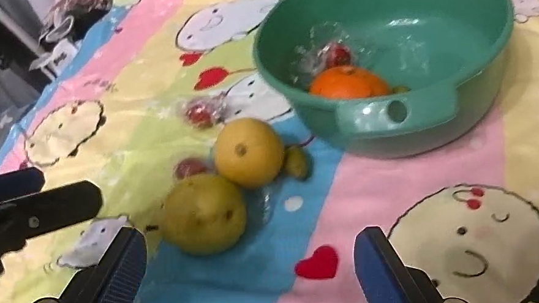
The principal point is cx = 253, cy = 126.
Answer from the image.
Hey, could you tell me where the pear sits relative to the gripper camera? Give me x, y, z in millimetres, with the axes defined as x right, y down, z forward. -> (-30, 51, 233)
